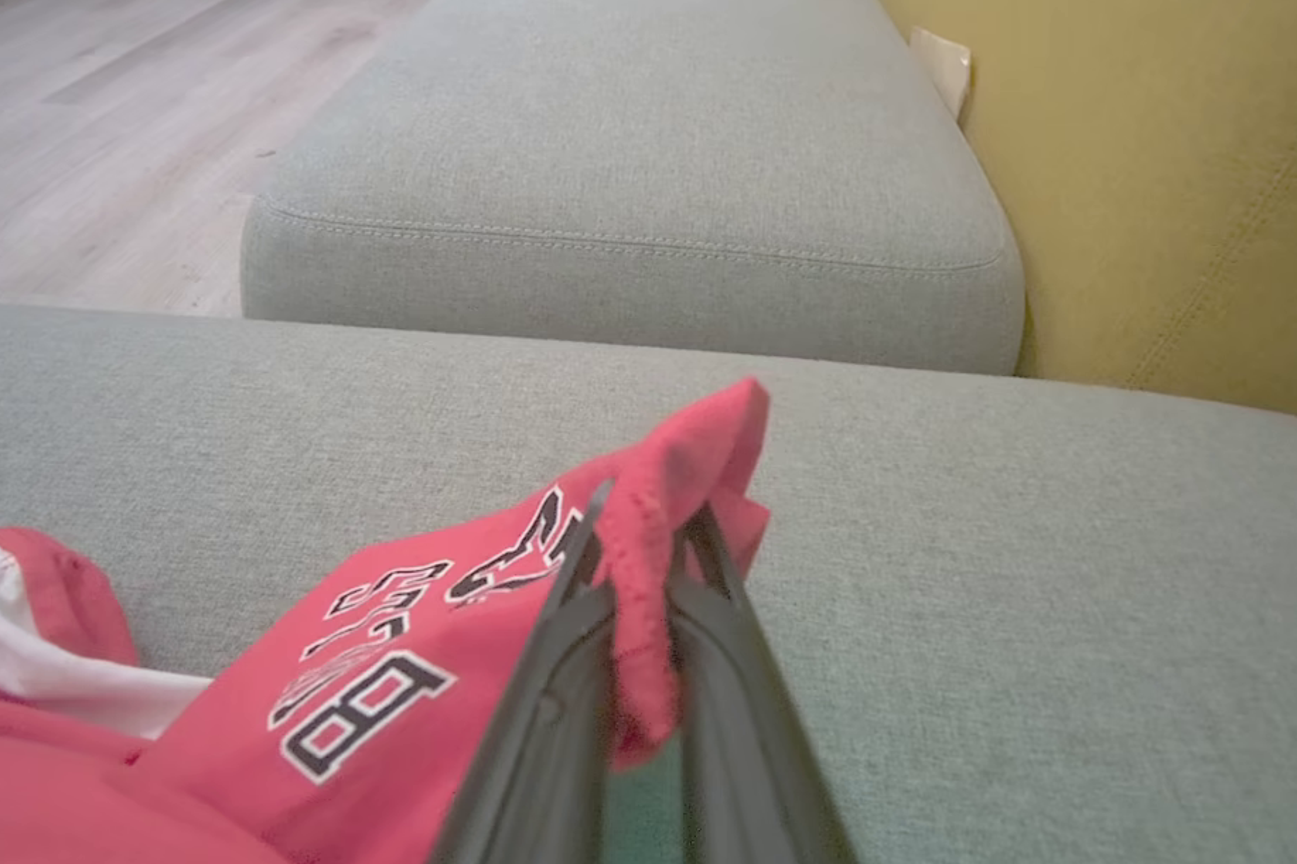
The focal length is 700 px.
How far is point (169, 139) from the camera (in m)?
1.257
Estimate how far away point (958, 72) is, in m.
0.669
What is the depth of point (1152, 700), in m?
0.196
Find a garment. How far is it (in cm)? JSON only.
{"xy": [263, 771], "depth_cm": 10.4}
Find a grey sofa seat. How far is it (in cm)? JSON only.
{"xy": [634, 156], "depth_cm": 47.5}
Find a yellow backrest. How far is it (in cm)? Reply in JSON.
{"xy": [1256, 40], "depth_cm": 32.9}
